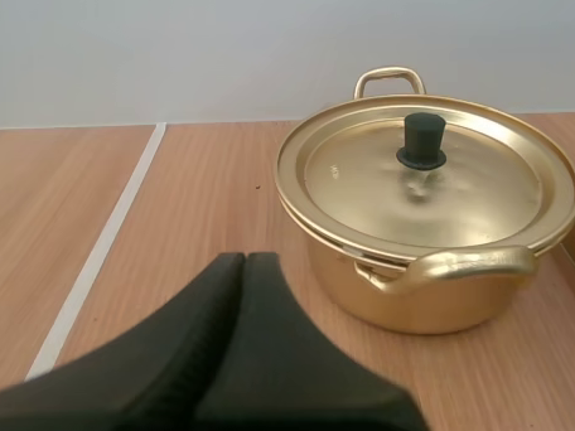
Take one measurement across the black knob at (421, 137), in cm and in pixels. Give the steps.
Actual span ≈ 3.2 cm
Opposite edges: (421, 112), (421, 169)
Span in pixels = 169 − 112 = 57 px
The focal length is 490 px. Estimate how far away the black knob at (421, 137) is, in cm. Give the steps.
Distance from the camera = focal length × actual span / span in pixels = 490 × 3.2 / 57 = 27.5 cm
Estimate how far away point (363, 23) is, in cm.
44.6
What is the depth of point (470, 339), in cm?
26.8
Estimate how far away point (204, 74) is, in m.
0.471
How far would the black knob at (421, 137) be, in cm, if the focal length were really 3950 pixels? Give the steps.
Distance from the camera = focal length × actual span / span in pixels = 3950 × 3.2 / 57 = 221.8 cm
